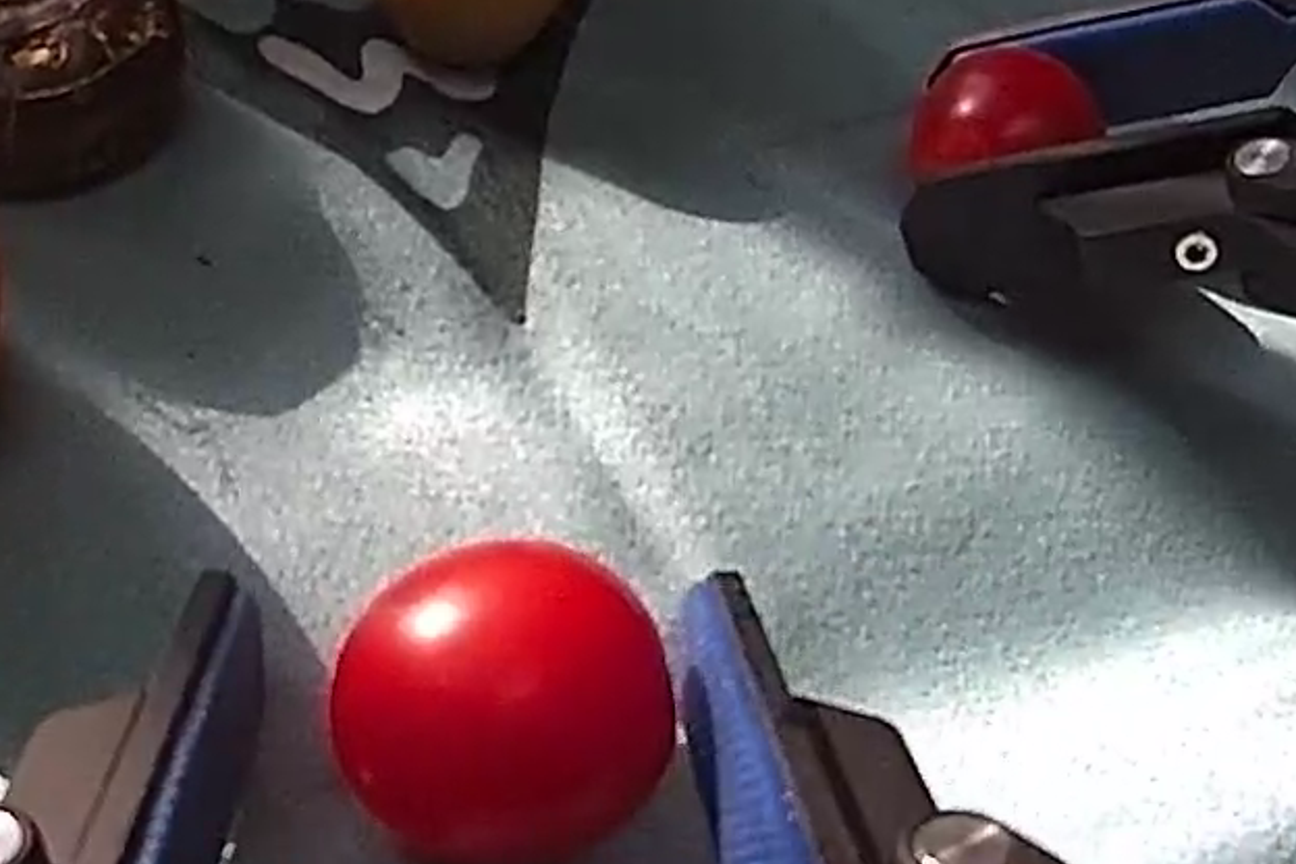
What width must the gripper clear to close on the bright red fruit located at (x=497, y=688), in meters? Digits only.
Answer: 0.029
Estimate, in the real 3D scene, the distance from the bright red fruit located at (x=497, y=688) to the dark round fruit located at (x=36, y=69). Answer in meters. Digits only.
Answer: 0.095
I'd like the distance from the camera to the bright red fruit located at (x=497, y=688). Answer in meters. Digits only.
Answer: 0.099
